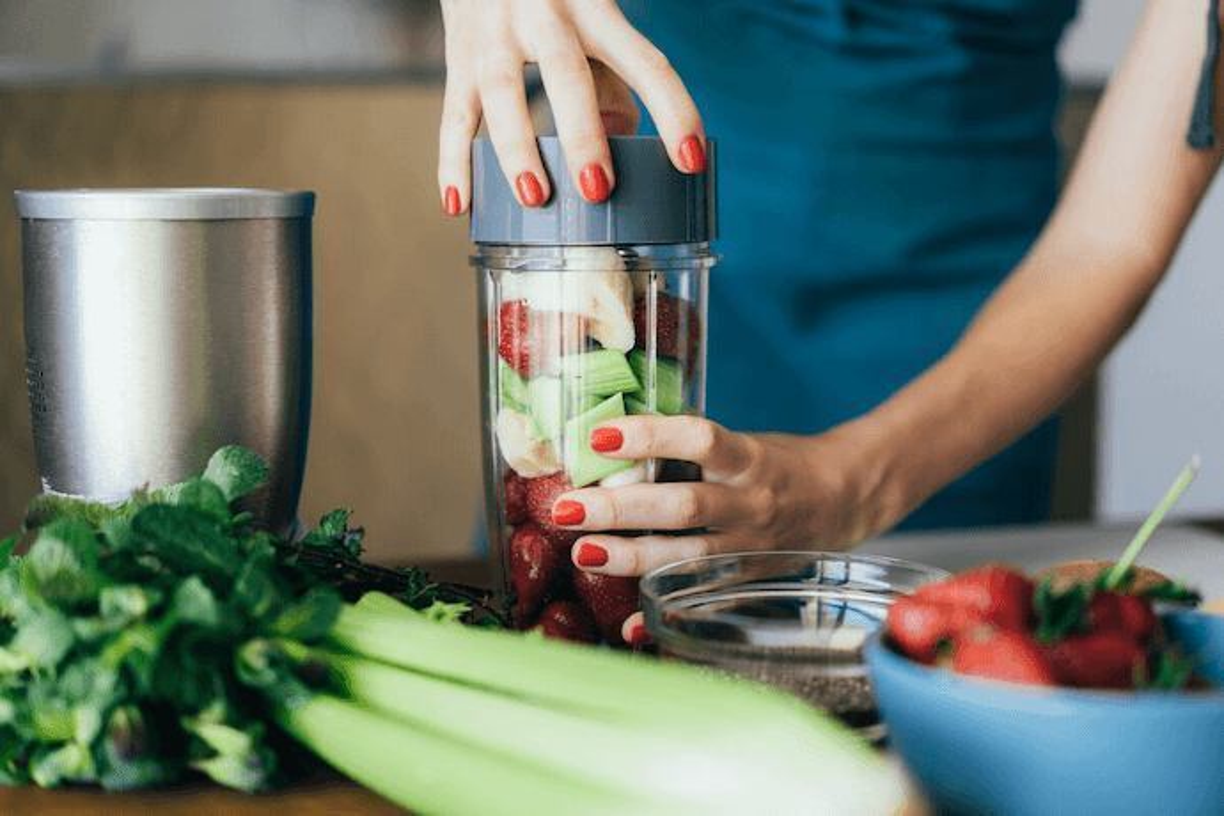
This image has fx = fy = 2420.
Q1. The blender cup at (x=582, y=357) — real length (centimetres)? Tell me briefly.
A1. Estimated 20.2 cm.

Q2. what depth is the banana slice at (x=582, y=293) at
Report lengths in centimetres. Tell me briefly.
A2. Roughly 97.1 cm.

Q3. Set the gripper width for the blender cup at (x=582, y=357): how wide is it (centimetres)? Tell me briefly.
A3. Probably around 9.0 cm.

